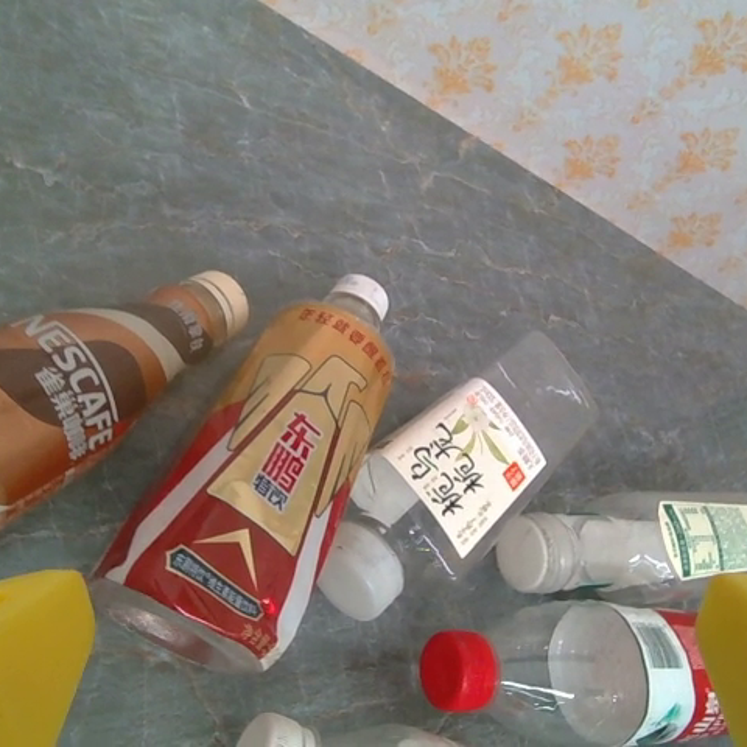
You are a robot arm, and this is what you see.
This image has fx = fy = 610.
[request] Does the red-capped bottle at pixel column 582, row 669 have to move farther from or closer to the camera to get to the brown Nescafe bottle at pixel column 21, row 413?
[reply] Closer
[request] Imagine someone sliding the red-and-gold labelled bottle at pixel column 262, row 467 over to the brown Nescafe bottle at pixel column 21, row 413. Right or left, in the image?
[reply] Left
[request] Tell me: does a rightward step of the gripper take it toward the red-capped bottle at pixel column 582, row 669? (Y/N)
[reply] Y
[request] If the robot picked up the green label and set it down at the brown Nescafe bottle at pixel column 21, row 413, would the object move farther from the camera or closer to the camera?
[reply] Closer
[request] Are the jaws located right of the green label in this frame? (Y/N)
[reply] N
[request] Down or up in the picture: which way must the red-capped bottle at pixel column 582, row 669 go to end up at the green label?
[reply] Up
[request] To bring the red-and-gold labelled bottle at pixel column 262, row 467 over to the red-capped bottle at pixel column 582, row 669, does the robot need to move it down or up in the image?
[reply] Down
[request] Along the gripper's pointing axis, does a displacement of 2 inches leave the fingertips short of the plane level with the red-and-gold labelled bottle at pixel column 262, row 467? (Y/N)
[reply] Y
